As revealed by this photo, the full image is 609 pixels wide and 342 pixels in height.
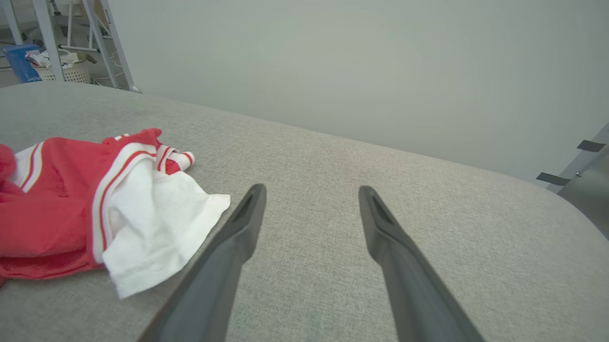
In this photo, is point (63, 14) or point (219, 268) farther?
point (63, 14)

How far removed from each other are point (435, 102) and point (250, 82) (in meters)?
0.43

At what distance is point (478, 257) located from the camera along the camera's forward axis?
21.5 cm

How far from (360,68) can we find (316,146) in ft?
0.82

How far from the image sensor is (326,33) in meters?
0.47

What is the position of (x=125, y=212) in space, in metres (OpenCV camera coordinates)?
(-0.118, 0.029, 0.153)

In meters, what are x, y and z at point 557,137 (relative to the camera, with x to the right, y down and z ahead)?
(0.506, -0.065, 0.442)

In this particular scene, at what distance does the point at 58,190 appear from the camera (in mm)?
193

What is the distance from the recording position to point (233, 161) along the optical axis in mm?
283

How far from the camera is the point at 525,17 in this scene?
35.7 cm

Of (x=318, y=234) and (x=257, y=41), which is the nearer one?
(x=318, y=234)

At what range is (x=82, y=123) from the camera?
31.5 cm

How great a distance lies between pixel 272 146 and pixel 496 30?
42.5 centimetres

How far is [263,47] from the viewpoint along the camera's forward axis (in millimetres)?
528

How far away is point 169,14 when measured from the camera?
0.55 m

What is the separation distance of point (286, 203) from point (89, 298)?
16.4 cm

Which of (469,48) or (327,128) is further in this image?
(327,128)

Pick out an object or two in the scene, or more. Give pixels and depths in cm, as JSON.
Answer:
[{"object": "pale wall", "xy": [333, 71], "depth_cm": 50.8}, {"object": "basket", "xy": [75, 75], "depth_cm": 114.3}, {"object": "white sleeve", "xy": [157, 223], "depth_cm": 15.8}]
